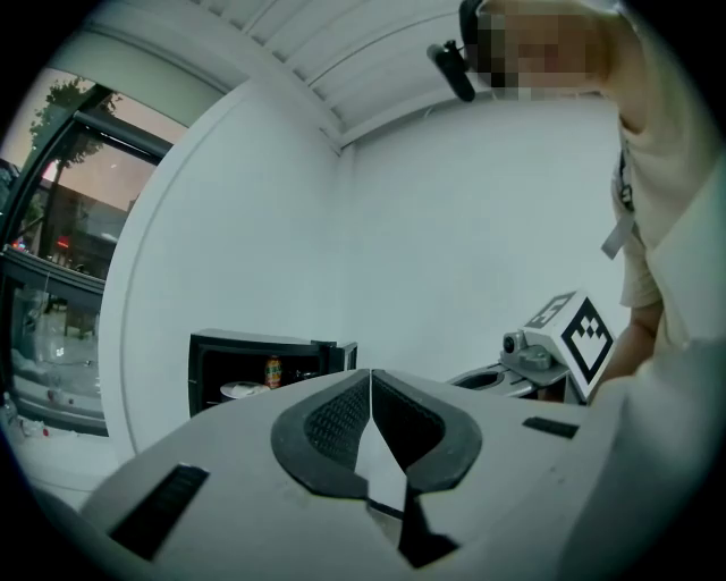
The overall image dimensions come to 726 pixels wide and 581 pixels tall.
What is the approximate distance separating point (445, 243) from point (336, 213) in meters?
0.780

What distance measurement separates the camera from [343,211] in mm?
1147

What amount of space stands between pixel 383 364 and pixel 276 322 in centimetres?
57.6

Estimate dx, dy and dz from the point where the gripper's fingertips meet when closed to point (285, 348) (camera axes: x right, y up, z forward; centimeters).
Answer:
(-22.6, -11.1, 31.3)

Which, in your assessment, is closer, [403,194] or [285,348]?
[285,348]

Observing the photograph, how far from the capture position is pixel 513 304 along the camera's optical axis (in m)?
0.619

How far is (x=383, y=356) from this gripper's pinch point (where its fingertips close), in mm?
786

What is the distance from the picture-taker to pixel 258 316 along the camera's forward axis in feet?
2.304

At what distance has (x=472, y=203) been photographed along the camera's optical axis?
0.788 meters

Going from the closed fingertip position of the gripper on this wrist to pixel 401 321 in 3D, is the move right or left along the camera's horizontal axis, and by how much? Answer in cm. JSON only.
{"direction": "right", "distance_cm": 16.8}

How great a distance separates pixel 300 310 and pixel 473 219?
3.428 ft

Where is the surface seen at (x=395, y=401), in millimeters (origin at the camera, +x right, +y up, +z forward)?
(16, -60, 81)

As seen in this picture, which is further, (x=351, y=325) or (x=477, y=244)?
(x=351, y=325)

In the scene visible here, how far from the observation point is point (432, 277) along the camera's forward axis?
2.669 ft

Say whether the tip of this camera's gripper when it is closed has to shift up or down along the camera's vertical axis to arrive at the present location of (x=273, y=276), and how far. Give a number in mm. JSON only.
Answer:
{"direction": "up", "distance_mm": 114}

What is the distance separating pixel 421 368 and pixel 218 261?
3.350 feet

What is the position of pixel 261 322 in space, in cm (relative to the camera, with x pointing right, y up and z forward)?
(-48.4, -16.0, 71.1)

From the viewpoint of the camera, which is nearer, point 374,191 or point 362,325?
point 362,325

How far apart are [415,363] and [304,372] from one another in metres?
0.514

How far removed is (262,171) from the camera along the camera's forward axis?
0.754m

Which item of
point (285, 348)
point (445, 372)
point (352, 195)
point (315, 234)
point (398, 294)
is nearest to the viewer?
point (285, 348)

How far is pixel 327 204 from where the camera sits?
3.744 ft

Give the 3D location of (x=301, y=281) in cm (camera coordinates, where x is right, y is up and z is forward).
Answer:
(-36.1, 3.6, 91.6)

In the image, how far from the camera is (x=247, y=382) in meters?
0.441

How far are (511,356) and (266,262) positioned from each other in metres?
0.915

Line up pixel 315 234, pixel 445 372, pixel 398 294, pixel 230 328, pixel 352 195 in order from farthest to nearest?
pixel 352 195 → pixel 315 234 → pixel 398 294 → pixel 445 372 → pixel 230 328

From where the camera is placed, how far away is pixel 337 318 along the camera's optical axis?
3.380ft
